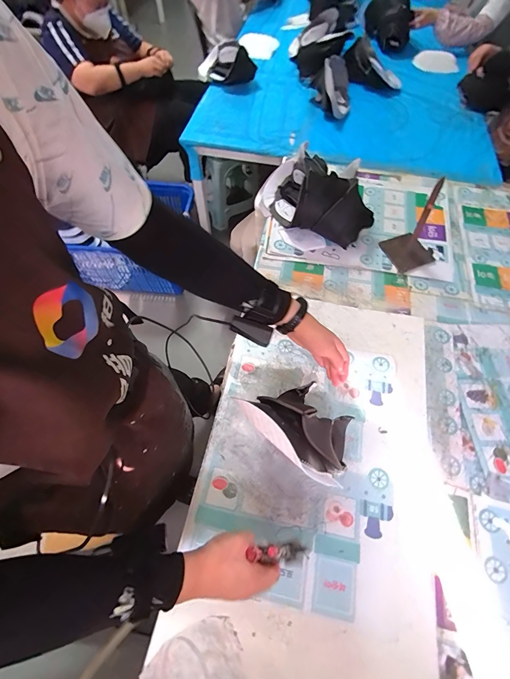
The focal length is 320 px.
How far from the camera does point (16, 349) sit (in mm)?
252

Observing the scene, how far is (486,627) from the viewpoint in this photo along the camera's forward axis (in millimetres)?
536

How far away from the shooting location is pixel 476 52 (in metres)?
1.23

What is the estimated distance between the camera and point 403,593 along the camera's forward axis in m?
0.57

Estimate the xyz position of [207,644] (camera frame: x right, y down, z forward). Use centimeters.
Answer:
(-7.7, 49.5, 52.0)

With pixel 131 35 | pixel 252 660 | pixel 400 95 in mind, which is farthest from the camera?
pixel 131 35

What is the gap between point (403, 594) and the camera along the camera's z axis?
569 millimetres

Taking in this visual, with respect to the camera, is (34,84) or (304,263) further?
(304,263)

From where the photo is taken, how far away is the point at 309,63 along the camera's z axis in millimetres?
1419

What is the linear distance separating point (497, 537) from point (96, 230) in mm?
842

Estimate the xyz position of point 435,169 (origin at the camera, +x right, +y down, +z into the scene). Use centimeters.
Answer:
(63.8, -60.3, 113.6)

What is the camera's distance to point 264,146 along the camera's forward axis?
122.3 centimetres

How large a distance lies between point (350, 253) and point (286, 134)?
639mm

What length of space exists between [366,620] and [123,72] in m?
2.04

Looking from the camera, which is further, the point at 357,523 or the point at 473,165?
the point at 473,165

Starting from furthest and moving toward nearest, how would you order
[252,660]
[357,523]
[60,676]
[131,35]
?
[131,35] → [60,676] → [357,523] → [252,660]

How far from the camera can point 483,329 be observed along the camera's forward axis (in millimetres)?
825

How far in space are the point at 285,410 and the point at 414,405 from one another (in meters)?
0.36

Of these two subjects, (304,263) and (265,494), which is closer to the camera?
(265,494)

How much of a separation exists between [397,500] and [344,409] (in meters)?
0.20

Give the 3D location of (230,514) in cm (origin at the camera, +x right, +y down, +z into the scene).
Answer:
(-4.6, 33.3, 61.2)

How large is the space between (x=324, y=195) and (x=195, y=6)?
1.87 meters

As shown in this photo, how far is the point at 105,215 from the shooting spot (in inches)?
13.75
